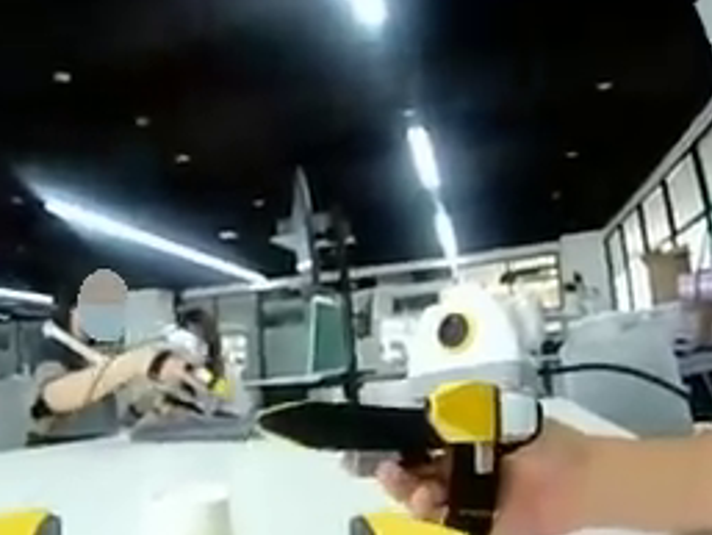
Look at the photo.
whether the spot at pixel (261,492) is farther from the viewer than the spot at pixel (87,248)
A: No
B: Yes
A
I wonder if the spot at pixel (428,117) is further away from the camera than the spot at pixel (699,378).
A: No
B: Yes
B
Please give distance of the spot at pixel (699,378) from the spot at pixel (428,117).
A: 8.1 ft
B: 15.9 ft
A
